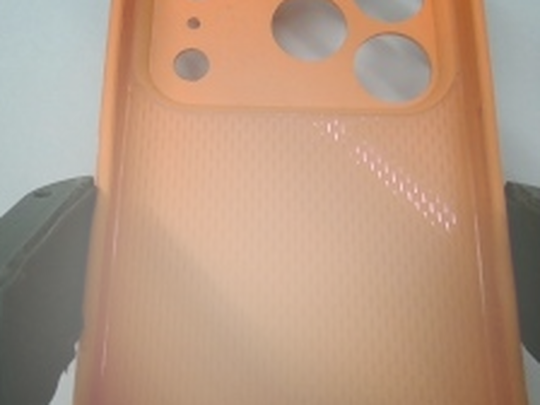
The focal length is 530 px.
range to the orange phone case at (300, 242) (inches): 3.5
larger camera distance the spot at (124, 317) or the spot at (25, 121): spot at (25, 121)
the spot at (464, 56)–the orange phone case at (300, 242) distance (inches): 1.8
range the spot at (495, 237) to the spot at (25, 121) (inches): 4.3
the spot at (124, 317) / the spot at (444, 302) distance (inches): 2.1
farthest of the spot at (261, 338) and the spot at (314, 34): spot at (314, 34)
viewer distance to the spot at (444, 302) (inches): 3.5
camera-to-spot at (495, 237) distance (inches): 3.4
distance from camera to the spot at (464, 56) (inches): 3.8
